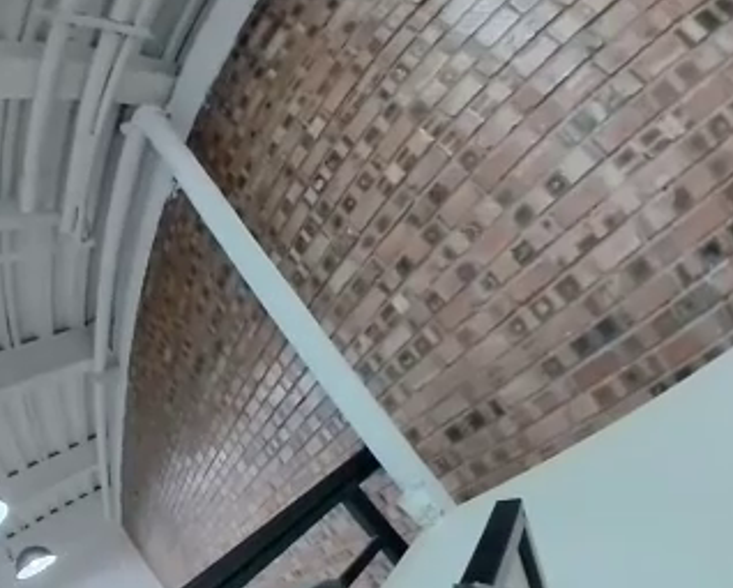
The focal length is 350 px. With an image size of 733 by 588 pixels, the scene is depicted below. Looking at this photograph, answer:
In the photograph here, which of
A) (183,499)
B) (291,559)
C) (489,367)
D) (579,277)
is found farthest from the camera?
(183,499)

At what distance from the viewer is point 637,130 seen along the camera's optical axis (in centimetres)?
59.9

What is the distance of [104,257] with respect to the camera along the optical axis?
162.1 centimetres

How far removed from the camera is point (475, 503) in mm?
532

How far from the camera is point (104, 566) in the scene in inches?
109.38

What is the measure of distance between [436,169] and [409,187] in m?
0.08

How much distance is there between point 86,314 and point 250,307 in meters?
1.88

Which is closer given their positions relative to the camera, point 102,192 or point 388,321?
point 388,321

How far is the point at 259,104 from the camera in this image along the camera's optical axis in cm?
116.2

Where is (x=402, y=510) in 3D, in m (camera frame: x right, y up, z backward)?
(0.108, -0.683, -0.957)

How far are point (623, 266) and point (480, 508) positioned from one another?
562 mm

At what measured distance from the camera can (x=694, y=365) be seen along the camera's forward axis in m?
0.54

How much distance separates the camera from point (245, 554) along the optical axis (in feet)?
1.84

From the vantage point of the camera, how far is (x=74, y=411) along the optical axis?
8.655 ft

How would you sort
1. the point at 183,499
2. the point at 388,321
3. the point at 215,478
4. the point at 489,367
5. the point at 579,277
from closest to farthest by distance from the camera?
1. the point at 579,277
2. the point at 489,367
3. the point at 388,321
4. the point at 215,478
5. the point at 183,499

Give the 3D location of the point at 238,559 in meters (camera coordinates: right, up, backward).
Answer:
(-0.278, -0.512, -0.547)

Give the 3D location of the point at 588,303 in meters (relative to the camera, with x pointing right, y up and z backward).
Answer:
(0.464, 0.005, -0.666)

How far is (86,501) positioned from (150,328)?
356.8 cm

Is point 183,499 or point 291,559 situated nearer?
point 291,559

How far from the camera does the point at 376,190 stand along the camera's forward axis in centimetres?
94.0

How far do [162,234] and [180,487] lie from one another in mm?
1597

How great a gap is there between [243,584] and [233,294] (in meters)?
1.01
